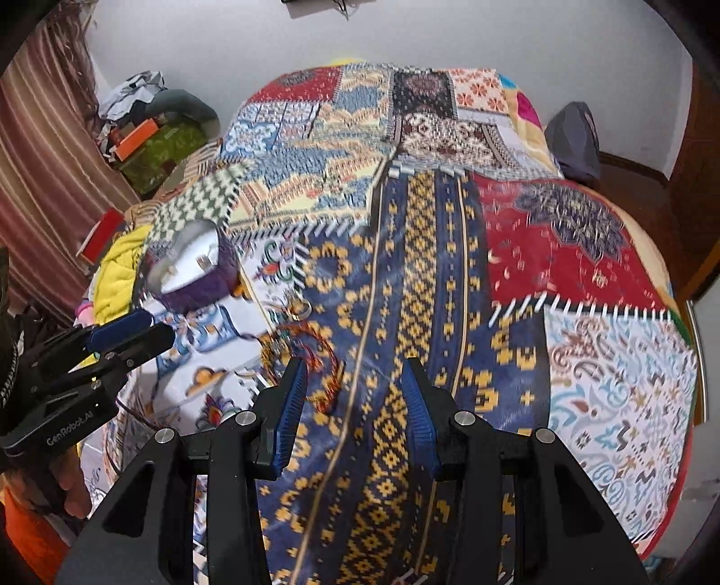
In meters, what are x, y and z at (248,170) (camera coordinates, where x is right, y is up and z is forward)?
(-0.132, 0.163, 0.313)

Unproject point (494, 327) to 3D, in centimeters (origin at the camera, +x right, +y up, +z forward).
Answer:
(8.3, -1.7, 14.5)

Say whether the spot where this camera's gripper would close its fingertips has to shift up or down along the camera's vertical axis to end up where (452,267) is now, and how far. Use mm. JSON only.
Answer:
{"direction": "up", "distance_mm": 59}

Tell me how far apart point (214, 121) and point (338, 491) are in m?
1.965

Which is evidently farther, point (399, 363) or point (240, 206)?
point (240, 206)

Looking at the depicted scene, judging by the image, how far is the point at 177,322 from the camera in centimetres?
23.4

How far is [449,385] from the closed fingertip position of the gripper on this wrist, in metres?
0.055

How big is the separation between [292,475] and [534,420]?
143 millimetres

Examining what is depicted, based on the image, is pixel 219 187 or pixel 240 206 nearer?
pixel 240 206

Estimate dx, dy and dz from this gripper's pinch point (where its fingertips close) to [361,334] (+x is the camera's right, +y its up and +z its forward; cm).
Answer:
(0.6, 1.0, 6.9)

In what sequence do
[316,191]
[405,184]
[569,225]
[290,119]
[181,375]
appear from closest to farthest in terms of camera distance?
[569,225]
[181,375]
[405,184]
[316,191]
[290,119]

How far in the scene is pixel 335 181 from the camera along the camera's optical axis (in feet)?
0.883

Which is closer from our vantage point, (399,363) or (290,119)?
(399,363)

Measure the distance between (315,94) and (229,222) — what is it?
0.500 metres

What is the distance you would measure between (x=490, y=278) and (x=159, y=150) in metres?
1.736

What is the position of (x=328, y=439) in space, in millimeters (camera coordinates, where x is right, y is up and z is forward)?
(-15, -92, 163)

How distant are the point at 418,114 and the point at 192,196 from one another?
18.13 inches

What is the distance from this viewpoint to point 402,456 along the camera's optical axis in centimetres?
13.5

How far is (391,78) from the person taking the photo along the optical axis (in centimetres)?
52.6

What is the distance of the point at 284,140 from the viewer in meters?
0.540

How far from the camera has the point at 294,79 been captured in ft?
1.863

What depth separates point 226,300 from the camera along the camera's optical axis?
239 millimetres

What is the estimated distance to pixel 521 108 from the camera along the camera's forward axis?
17.97 inches

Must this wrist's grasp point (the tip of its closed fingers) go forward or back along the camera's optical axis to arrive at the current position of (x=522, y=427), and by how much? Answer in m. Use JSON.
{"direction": "back", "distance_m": 0.030}

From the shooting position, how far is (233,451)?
0.062m

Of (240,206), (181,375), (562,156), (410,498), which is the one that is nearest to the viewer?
(410,498)

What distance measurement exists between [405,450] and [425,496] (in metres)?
0.030
